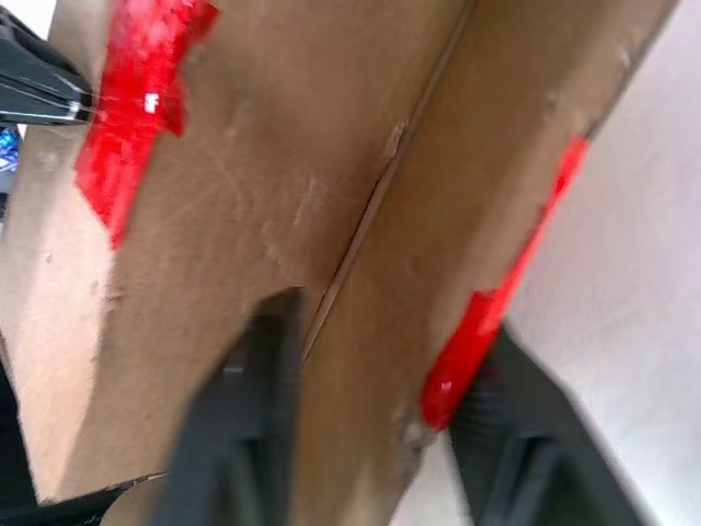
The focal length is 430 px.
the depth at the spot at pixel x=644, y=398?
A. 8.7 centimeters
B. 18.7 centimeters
A
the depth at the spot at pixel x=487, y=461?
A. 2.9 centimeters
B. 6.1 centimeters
B
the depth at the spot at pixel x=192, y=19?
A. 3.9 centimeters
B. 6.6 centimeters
B
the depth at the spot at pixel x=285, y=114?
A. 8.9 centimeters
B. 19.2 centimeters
A
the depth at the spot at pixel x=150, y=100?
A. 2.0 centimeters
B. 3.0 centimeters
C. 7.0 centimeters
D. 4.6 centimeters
C
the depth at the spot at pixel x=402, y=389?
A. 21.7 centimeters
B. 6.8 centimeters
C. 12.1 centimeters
B
